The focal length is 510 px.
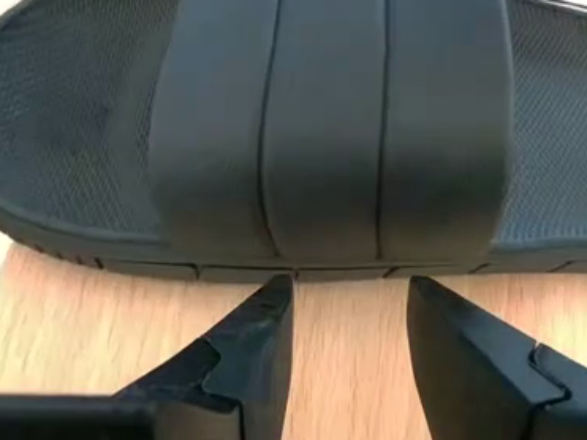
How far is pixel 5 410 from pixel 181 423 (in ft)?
0.042

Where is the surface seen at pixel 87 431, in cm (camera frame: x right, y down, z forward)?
(-1.4, 1.5, 3.6)

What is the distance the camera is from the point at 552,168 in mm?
135

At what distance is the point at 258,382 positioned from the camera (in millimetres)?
69

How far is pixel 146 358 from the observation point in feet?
0.454

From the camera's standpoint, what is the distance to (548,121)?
14.2cm

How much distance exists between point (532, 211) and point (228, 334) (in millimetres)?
90

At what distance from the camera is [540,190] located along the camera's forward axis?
0.132 metres

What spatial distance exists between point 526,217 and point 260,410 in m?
0.089

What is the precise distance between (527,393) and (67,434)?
49 mm

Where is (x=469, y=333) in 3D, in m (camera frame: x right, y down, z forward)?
(0.026, 0.017, 0.075)

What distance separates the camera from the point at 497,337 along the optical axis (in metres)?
0.073

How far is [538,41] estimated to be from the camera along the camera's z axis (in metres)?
0.153

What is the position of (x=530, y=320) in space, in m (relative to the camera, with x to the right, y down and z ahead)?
(0.068, 0.029, 0.144)

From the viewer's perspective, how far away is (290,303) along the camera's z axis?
0.299 feet

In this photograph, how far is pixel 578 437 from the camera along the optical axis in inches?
1.87

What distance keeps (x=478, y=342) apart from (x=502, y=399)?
0.43 inches
